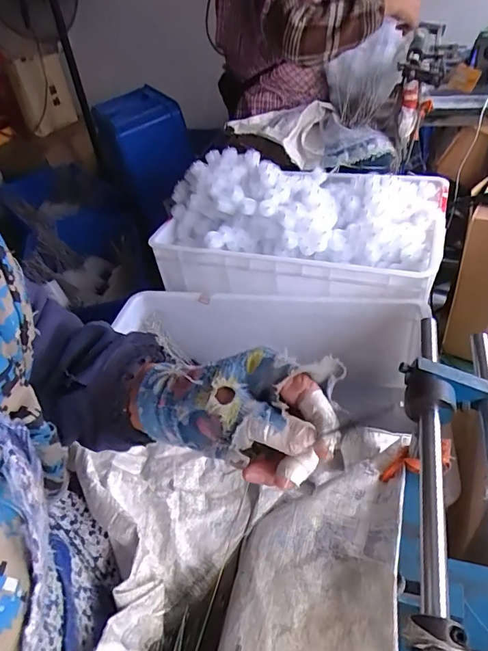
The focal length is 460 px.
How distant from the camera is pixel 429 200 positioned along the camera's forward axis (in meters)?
1.013

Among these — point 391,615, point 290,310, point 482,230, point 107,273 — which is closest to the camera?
point 391,615

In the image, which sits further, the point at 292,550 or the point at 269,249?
the point at 269,249

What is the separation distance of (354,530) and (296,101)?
4.236 ft

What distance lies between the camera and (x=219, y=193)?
3.421 ft

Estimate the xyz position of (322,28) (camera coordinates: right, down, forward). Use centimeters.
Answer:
(17.0, -64.4, 99.2)

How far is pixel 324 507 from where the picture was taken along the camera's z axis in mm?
430

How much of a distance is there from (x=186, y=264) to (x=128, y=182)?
938 mm

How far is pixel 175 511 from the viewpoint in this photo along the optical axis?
43.3cm

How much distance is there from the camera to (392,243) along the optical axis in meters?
0.927

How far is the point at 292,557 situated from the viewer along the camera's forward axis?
40.0 centimetres

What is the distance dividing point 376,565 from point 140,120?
5.455ft

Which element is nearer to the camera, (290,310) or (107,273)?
(290,310)

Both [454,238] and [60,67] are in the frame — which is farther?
[60,67]

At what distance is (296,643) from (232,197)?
85.3cm

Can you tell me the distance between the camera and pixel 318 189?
1045 millimetres

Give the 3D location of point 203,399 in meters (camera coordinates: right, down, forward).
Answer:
(-0.024, 0.044, 0.274)

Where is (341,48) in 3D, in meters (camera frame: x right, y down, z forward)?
(0.229, -0.651, 1.074)

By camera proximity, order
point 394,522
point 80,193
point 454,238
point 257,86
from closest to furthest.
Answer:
1. point 394,522
2. point 257,86
3. point 454,238
4. point 80,193

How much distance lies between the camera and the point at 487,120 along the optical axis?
4.008ft

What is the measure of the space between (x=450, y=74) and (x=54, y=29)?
79.14 inches

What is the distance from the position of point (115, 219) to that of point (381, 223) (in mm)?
1294

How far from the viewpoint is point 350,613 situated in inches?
14.08
